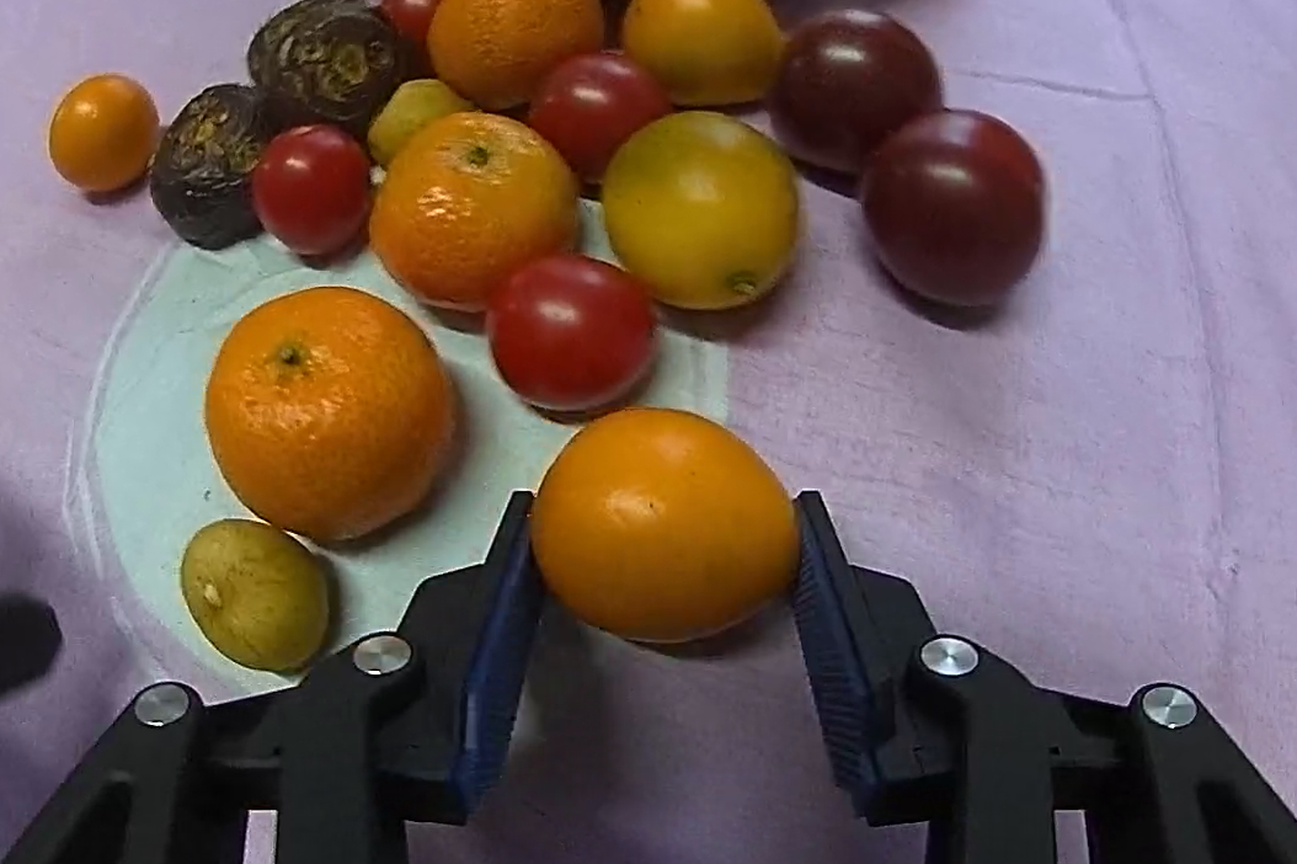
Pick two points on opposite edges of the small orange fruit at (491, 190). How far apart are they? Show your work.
Physical size ~ 4.2 cm
Opposite edges: (384, 266), (553, 147)
Size in the image = sqrt((553 - 384)**2 + (266 - 147)**2) = 207 px
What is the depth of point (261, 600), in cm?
10.3
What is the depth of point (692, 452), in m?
0.10
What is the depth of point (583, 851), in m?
0.10
